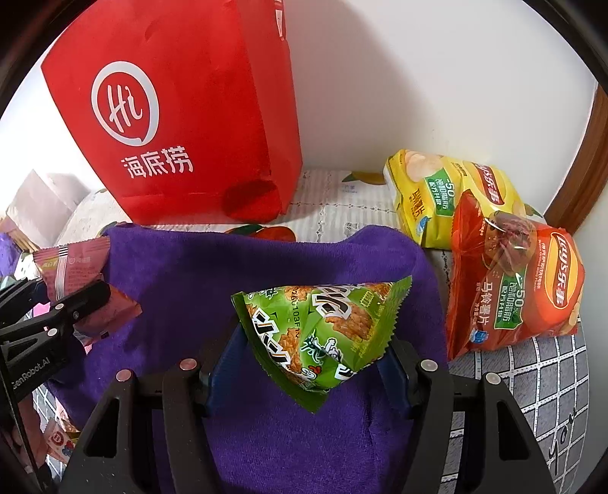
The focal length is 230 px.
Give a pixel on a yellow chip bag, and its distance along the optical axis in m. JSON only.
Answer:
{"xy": [436, 193], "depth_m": 0.170}

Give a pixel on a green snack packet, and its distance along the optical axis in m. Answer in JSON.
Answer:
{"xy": [323, 330], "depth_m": 0.077}

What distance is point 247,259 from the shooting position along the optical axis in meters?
0.176

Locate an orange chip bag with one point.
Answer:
(513,288)

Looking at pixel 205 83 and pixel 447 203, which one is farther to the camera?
pixel 447 203

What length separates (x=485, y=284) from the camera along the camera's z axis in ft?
0.406

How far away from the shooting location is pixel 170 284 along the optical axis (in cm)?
19.0

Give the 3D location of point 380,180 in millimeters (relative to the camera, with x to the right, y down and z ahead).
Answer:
(86, -94, 263)

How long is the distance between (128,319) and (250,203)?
0.147 m

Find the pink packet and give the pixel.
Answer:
(72, 266)

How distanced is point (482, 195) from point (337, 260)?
6.11 inches

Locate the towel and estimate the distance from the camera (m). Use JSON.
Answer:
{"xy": [266, 263], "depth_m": 0.173}

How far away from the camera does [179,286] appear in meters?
0.189

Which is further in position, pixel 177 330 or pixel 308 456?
pixel 177 330

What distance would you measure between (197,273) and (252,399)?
0.381 feet

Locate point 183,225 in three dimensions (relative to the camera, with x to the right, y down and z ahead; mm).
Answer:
(-143, -37, 238)

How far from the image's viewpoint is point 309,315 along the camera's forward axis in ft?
0.274

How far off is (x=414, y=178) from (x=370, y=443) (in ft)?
0.704

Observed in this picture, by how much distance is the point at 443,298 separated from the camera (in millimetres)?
172

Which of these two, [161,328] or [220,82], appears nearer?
[220,82]

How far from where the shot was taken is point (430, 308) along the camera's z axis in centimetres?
13.0

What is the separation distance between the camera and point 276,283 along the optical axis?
0.579ft
